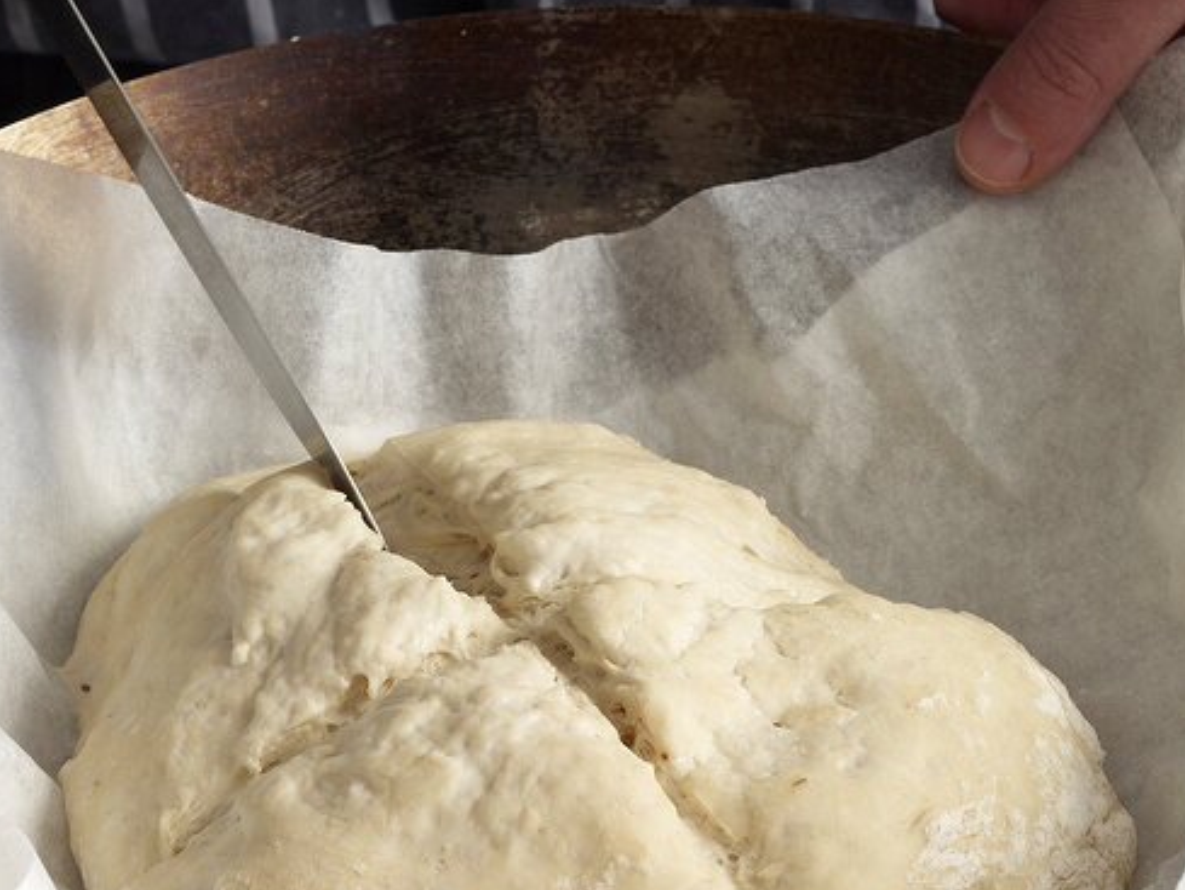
What is the depth value of the knife @ <88, 69>?
79.6 cm.
If I drew a straight line from the knife @ <88, 69> to the round dough ball @ <556, 774>, how long would it be?
18.9 cm.
